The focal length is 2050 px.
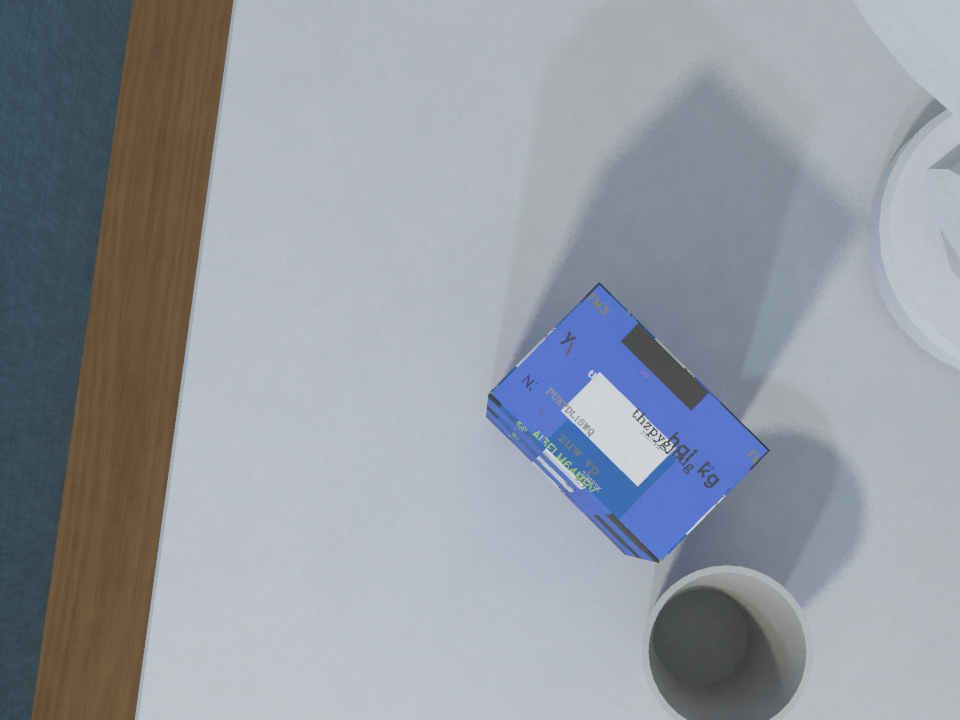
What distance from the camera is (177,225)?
171.9 cm

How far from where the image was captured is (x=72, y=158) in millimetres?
1577

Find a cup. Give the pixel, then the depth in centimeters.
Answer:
[727,647], 98.2 centimeters

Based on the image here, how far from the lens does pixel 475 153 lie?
1005 millimetres

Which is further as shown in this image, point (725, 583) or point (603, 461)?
point (725, 583)

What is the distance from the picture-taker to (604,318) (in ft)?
2.665

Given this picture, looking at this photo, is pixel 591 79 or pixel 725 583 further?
pixel 591 79

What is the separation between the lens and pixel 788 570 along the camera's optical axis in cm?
98.9

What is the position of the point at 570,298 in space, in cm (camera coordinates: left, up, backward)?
(-4.4, 3.0, -99.9)

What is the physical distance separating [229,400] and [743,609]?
0.267 meters

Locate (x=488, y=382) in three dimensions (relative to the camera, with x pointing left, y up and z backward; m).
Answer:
(-0.004, -0.011, -0.996)

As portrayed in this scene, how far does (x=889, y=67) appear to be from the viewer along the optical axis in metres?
1.008

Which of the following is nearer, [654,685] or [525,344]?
[654,685]

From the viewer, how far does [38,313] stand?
1.527m

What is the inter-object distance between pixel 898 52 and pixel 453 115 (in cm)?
29.7

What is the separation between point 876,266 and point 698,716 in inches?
9.44

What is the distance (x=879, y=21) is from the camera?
29.79 inches

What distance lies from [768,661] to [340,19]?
0.373 m
